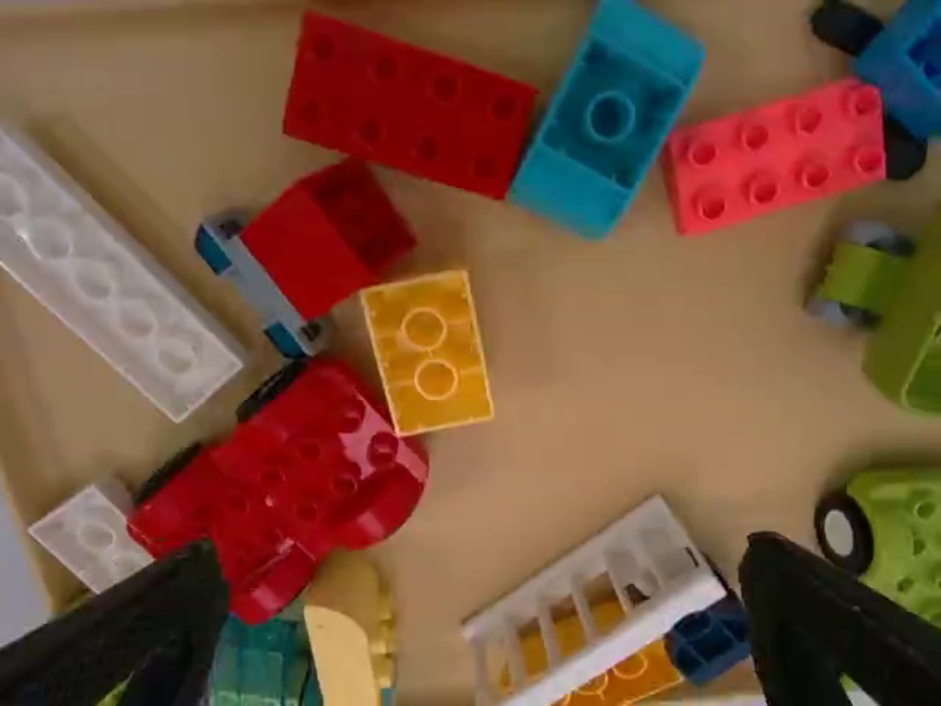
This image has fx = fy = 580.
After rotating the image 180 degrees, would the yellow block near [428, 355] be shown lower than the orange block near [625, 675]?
yes

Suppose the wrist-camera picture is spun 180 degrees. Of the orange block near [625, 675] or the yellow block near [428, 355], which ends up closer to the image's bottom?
the yellow block

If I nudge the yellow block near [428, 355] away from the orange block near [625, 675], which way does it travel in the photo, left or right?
left

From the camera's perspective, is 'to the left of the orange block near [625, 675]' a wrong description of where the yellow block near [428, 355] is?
no

